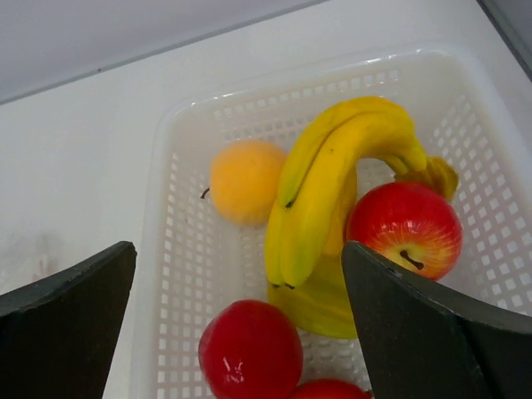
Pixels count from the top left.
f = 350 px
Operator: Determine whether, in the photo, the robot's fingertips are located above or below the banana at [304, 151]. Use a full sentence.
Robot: The robot's fingertips appear below the banana at [304, 151] in the photo.
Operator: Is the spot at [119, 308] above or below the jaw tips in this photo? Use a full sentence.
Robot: In the photo, the spot at [119, 308] is below the jaw tips.
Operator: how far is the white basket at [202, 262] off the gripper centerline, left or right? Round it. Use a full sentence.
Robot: For the fingers to line up with the white basket at [202, 262], the hand should shift 3 cm left.
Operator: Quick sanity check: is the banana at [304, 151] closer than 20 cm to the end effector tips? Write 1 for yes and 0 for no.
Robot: 1
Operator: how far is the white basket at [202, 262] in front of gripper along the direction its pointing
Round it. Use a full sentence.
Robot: Counting only the direction the gripper points, the white basket at [202, 262] is ahead of the jaw tips by 8 cm.
